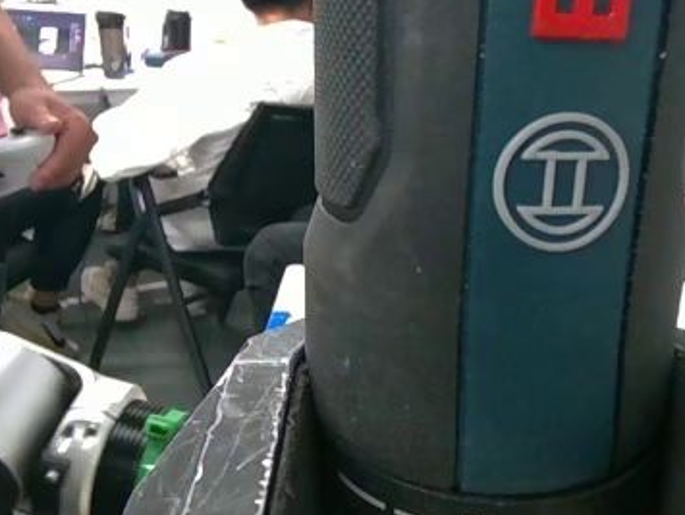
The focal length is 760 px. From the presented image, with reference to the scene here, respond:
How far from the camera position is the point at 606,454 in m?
0.07

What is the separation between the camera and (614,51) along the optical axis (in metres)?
0.06

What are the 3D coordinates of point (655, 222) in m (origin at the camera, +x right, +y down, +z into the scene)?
(0.027, -0.003, 0.063)

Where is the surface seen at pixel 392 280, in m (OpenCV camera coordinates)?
(0.004, 0.002, 0.066)

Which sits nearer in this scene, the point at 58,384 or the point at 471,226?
the point at 471,226

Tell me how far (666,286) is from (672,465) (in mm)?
21

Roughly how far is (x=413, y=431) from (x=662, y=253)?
0.03 m

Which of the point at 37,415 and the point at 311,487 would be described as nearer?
the point at 311,487

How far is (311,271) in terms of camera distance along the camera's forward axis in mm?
77

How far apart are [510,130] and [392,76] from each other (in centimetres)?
1.0

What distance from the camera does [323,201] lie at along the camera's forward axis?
0.235ft

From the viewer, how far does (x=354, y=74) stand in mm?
64

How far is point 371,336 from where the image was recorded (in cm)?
7.0

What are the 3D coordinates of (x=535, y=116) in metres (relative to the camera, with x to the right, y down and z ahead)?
(0.015, -0.011, 0.059)

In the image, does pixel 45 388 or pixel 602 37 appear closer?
pixel 602 37

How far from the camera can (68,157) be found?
786 millimetres

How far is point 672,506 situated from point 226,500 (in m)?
0.05

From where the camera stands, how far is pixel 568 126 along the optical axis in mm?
60

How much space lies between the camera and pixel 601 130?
60mm
